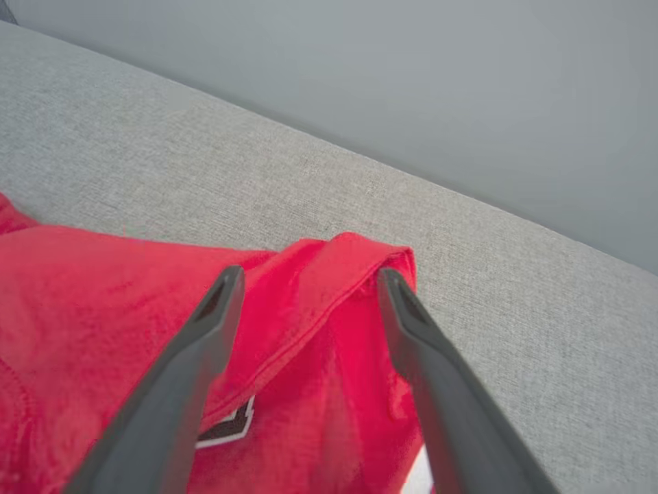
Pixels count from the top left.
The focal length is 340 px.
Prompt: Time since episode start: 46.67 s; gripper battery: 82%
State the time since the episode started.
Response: 46.67 s

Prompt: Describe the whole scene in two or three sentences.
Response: A bright red piece of fabric lies bunched up on a speckled grey surface, with a plain grey area behind it. Two dark gripper fingers reach in from the bottom of the view, one on either side of a fold in the fabric.

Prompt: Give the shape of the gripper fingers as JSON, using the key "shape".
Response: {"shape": "long and tapering towards the tip"}

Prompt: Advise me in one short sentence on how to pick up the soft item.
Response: Pinch a raised fold firmly between the fingers and lift slowly so it doesn't slip out.

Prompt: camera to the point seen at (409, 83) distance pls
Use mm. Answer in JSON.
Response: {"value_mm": 351}

